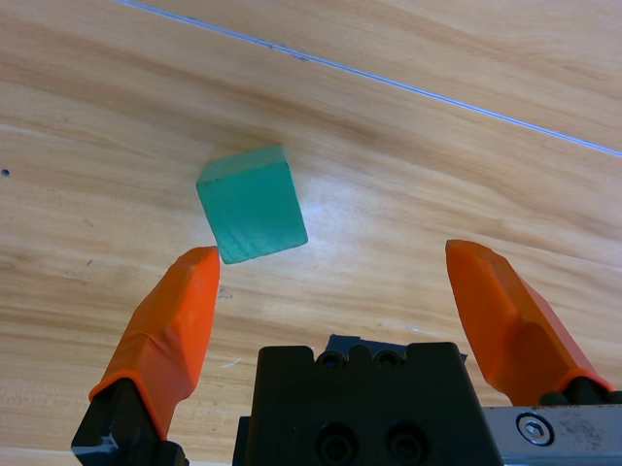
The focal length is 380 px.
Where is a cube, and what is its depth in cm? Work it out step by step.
Location: (251, 204)
Edge pixels: (206, 217), (296, 193)
Apparent span = √((296 − 206)² + (217 − 193)²) = 93 px
Actual span ≈ 4.0 cm
Distance = focal length × actual span ÷ apparent span = 380 × 4.0 ÷ 93 = 16.3 cm
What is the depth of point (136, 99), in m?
0.18
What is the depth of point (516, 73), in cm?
19.6
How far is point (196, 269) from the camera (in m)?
0.12
